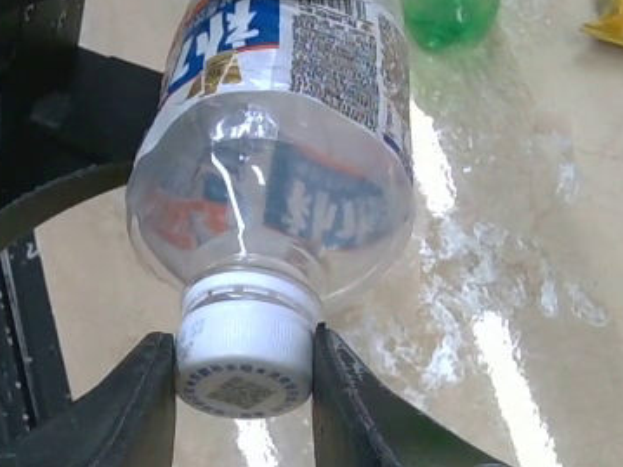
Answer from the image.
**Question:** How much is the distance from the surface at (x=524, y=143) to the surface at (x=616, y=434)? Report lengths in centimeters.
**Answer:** 17.8

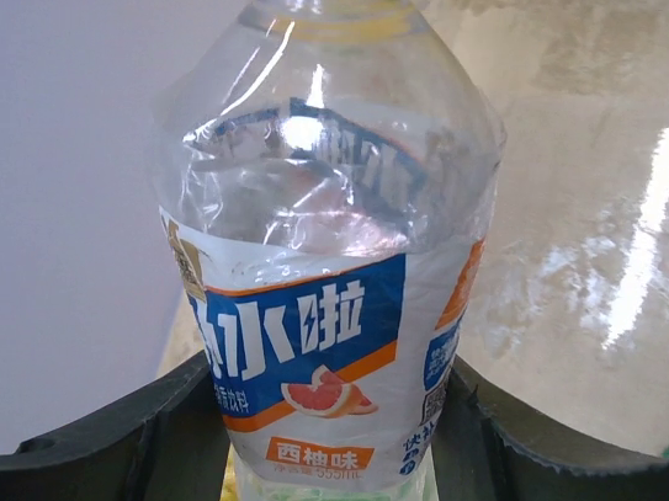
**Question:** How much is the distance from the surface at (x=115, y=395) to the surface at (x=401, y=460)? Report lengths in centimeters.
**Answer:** 60.7

